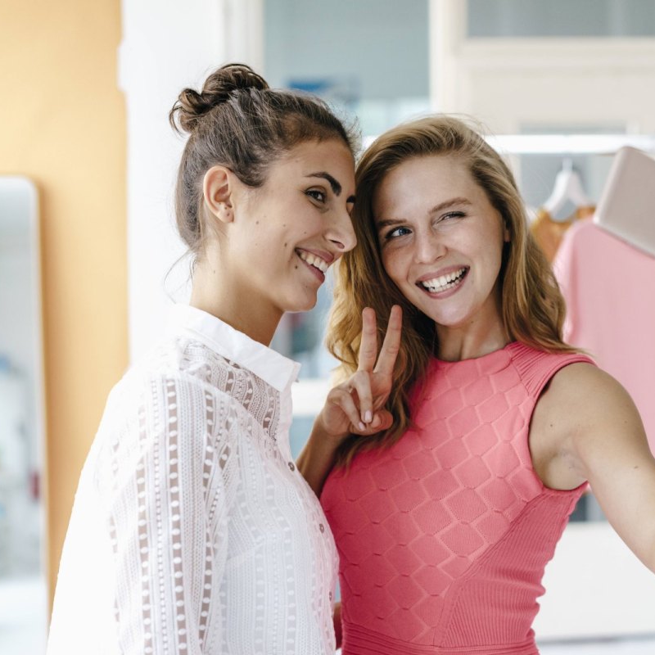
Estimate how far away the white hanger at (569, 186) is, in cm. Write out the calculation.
Opposite edges: (564, 158), (586, 207)
Real span ≈ 13.6 cm
Span in the image = √((586 − 564)² + (207 − 158)²) = 54 px
Focal length ≈ 900 px
Distance from the camera = focal length × real span ÷ span in the image = 900 × 13.6 ÷ 54 = 226.7 cm
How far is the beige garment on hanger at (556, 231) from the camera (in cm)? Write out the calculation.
Opposite edges: (594, 205), (548, 261)
Real span ≈ 18.4 cm
Span in the image = √((594 − 548)² + (261 − 205)²) = 72 px
Distance from the camera = focal length × real span ÷ span in the image = 900 × 18.4 ÷ 72 = 230.0 cm
